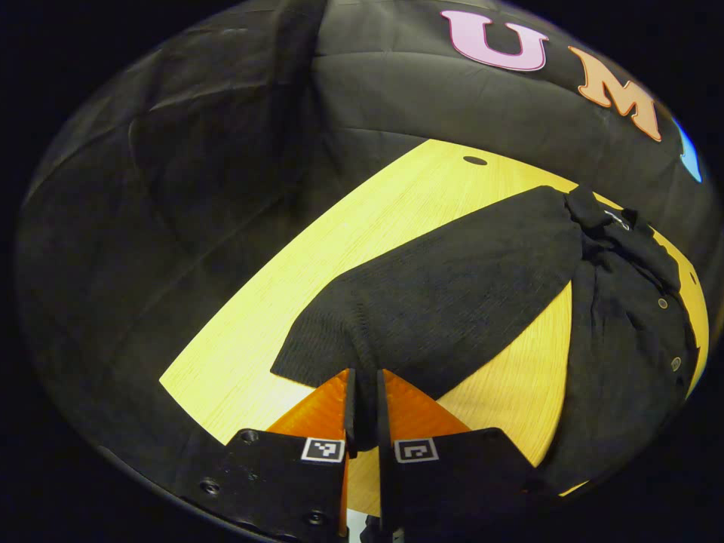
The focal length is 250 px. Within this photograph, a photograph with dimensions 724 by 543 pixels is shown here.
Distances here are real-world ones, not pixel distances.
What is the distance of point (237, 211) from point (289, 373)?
1.511ft

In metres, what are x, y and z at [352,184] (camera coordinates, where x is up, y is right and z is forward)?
(0.349, -0.035, 0.793)

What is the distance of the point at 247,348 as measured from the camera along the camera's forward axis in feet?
0.51

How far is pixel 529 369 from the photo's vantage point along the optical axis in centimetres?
12.8

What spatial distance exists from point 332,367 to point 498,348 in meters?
0.12

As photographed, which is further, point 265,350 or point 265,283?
point 265,283

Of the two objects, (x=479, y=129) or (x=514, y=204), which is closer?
(x=514, y=204)

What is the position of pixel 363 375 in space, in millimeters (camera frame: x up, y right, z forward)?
(-72, 0, 134)

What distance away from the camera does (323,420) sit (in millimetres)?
77

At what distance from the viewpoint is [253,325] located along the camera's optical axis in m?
0.17

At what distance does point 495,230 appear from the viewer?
9.46 inches

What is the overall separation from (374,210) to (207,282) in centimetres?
38.9

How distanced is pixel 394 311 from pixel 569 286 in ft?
0.63

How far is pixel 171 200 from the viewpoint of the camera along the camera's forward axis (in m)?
0.31

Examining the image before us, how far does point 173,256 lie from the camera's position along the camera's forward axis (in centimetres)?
34.5

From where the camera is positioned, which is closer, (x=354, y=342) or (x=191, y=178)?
(x=354, y=342)

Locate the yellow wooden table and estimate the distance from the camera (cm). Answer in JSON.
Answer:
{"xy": [338, 241], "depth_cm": 23.9}

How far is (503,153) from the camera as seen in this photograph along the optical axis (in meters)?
0.51
